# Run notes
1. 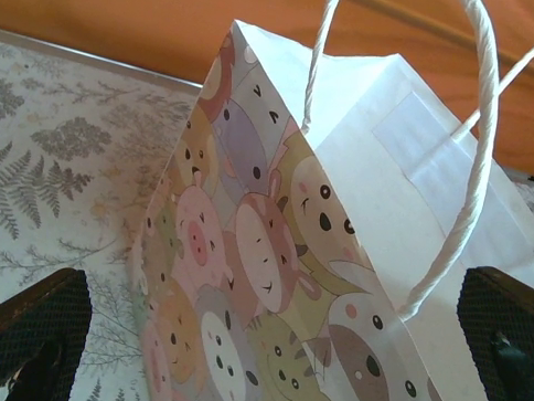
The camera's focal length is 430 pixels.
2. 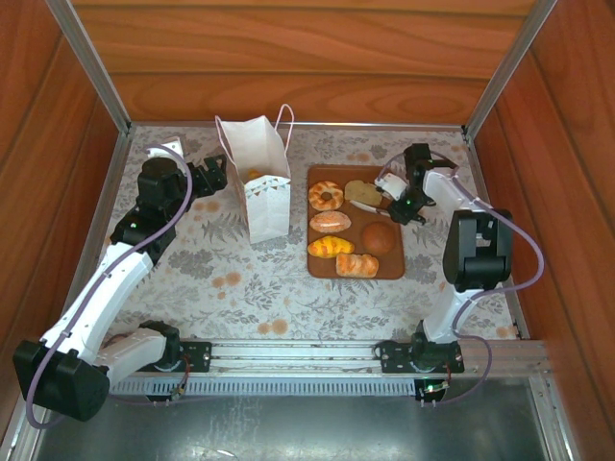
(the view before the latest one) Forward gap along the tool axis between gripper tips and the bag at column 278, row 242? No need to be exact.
0.08 m
